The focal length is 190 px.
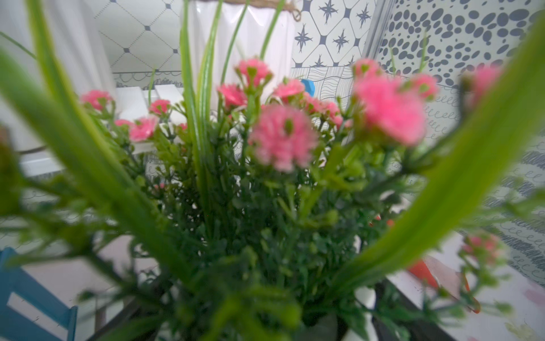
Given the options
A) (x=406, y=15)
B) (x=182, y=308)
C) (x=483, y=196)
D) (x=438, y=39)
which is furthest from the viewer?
(x=406, y=15)

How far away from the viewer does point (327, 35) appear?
1.558ft

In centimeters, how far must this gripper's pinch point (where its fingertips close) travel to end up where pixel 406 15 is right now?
66.5

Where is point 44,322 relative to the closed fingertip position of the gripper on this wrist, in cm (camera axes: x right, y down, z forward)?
(-26.8, 12.4, 13.1)

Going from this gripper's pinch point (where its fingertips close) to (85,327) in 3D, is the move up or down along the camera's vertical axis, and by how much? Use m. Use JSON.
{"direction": "down", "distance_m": 0.140}

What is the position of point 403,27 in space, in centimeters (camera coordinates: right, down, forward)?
(35.0, -33.9, 49.5)

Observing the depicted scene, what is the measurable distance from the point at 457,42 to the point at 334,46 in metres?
0.262

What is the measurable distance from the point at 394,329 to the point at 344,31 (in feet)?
1.969

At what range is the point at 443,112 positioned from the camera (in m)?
0.467

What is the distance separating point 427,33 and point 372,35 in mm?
130

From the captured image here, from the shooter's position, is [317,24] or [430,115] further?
[430,115]

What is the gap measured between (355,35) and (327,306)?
63.5 cm

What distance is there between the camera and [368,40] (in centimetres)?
55.2

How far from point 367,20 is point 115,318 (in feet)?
2.310

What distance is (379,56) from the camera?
1.840 feet

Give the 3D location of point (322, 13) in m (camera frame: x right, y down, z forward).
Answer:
(0.123, -0.329, 0.438)

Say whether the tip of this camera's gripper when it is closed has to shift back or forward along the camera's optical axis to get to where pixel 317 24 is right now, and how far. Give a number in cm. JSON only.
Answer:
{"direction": "forward", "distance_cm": 35.0}

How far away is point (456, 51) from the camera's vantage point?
1.390 feet

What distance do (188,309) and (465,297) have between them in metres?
0.131

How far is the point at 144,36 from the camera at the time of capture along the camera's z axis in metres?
0.292

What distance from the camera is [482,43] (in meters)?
0.389

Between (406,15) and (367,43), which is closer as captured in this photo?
(406,15)

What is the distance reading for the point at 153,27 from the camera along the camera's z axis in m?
0.292

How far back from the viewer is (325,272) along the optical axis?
0.074 meters

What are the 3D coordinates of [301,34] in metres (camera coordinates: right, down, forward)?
(0.074, -0.281, 0.435)

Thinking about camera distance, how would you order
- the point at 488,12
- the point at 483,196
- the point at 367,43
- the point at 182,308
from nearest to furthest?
the point at 483,196 < the point at 182,308 < the point at 488,12 < the point at 367,43
